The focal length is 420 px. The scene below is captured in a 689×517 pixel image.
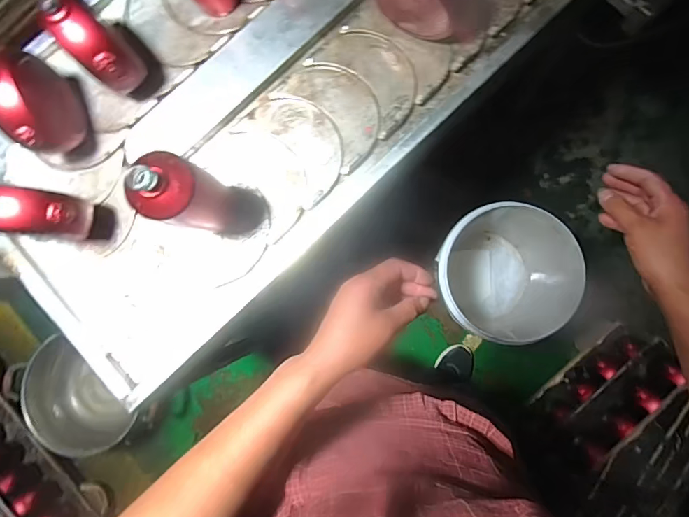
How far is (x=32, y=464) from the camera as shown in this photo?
127.2 centimetres

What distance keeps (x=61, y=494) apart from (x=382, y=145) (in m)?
1.33

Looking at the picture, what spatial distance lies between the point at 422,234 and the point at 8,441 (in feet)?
4.22

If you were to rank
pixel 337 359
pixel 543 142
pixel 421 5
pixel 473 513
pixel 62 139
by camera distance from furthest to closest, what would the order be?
pixel 543 142
pixel 62 139
pixel 421 5
pixel 337 359
pixel 473 513

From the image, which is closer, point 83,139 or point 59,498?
point 83,139

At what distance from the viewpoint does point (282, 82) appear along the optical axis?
653 millimetres

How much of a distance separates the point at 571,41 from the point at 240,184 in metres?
1.03

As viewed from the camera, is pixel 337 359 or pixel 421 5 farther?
pixel 421 5

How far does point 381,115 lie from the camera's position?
0.63 m

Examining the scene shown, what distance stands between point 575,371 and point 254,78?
105.4 cm

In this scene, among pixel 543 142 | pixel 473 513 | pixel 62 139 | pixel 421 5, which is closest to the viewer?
pixel 473 513

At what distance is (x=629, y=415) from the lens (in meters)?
0.87

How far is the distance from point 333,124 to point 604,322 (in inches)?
39.11

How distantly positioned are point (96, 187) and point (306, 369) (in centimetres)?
52.3

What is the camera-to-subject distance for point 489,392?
141.1cm

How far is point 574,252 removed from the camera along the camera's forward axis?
903 mm

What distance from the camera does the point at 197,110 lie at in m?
0.67

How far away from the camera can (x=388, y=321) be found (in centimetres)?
37.1

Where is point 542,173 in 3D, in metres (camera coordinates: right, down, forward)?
(0.620, -0.266, 1.256)

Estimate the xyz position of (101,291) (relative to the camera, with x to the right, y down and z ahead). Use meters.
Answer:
(-0.364, 0.047, 0.672)

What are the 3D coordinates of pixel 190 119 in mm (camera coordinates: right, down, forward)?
(-238, -220, 670)

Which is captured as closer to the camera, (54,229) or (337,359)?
(337,359)

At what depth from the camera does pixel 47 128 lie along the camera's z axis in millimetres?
611
